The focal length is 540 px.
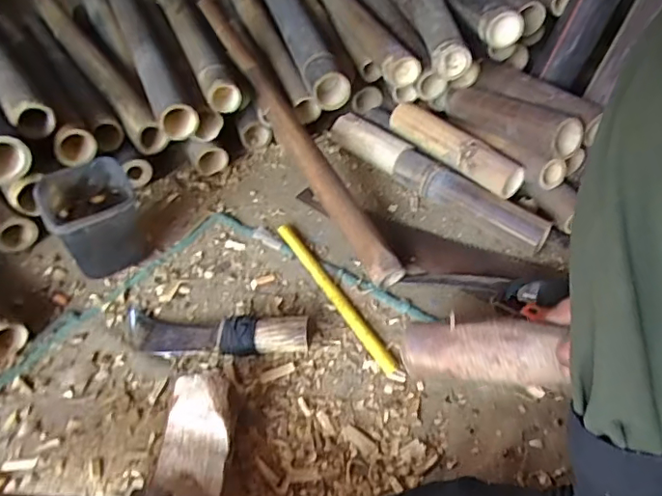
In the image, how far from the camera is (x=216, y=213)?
2.793ft

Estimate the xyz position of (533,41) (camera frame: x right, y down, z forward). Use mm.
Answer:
(334, -340, 887)

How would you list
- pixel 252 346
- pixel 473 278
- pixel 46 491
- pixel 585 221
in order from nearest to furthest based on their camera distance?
pixel 585 221 → pixel 46 491 → pixel 252 346 → pixel 473 278

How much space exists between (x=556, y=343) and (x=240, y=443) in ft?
1.125

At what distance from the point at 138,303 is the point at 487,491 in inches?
19.18

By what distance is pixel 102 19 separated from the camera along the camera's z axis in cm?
114.9

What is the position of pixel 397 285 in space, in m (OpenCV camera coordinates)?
(0.092, 0.052, 0.746)

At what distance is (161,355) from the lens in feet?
2.166

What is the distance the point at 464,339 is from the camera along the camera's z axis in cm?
57.3

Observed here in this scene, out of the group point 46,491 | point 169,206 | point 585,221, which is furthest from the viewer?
point 169,206

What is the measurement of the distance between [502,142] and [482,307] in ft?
0.895

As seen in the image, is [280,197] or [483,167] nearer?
[483,167]

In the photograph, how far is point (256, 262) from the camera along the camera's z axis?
30.55 inches

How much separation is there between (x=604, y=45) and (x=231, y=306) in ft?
2.305

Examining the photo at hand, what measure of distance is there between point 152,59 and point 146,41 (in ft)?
0.196

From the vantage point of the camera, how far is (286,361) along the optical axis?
0.660 meters

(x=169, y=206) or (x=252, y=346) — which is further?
(x=169, y=206)

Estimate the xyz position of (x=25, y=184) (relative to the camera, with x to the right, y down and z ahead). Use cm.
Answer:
(-41.6, -8.6, 73.1)

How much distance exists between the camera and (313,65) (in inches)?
35.07

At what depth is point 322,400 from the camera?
0.627 meters

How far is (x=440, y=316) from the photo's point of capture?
2.358 ft

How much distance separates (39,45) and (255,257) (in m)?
0.679

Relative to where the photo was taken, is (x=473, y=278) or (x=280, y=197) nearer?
(x=473, y=278)
